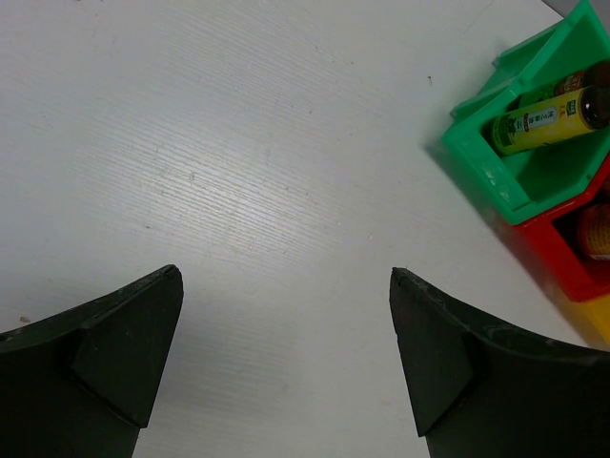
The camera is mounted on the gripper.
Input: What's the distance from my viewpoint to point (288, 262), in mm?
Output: 320 mm.
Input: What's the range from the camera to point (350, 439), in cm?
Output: 33.2 cm.
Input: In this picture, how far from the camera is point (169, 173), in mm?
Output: 290 mm.
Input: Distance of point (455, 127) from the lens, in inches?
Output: 13.4 in.
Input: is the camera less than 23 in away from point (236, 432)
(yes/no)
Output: Yes.
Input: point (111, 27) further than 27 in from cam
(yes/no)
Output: No.
